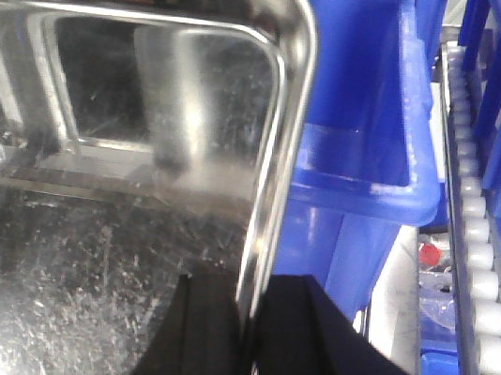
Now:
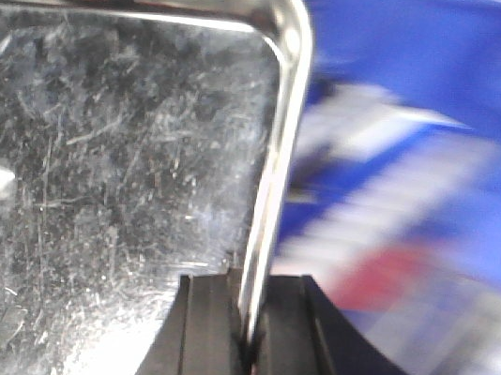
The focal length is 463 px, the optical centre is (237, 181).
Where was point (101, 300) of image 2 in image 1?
[94, 300]
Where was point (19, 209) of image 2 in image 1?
[10, 206]
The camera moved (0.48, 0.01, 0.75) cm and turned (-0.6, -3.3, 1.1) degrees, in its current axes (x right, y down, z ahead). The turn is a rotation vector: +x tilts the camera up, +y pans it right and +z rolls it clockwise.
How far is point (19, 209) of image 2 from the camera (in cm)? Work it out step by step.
In image 1: (10, 206)
Lens distortion: small
Corrected for the turn = (10, 206) rotated by (0.6, 3.3, -1.1) degrees = (43, 205)
Disparity in x = 43 - 19 = 24 px
Pixels from centre = 43 - 237 = -194 px
Depth = (focal length * move right - pixels from centre * move ahead) / disparity = (463 * 0.48 - (-194) * 0.75) / 24 = (222.24 - (-145.5)) / 24 = 367.74 / 24 = 15.3 cm
